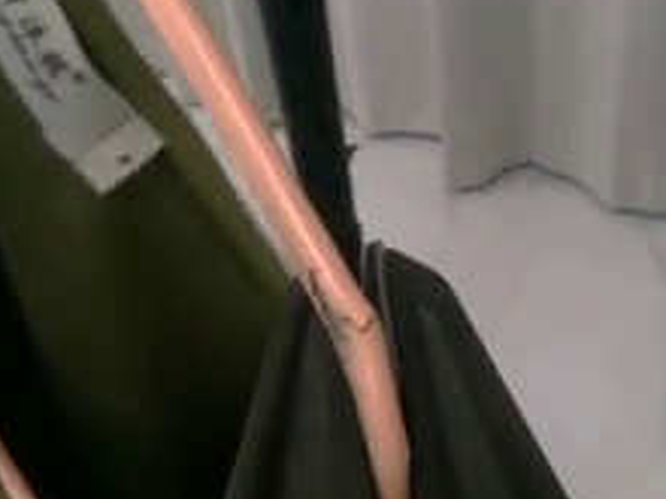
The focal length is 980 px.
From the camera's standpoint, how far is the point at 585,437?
123.1cm

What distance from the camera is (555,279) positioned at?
4.679 feet

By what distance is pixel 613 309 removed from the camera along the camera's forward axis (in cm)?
137.4

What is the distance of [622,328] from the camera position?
1.35 meters

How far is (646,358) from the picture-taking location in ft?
4.29

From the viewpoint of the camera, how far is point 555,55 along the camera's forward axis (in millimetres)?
1424

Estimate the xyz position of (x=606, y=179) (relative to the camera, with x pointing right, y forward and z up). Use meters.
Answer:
(0.401, 1.477, 0.100)

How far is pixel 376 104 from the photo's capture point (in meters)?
1.66

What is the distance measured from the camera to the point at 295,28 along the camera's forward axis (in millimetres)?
639

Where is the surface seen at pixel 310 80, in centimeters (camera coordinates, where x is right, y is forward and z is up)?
(-1.7, 67.3, 11.4)

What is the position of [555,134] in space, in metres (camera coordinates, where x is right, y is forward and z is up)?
(0.332, 1.509, 0.170)

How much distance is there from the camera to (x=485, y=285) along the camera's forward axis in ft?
4.72
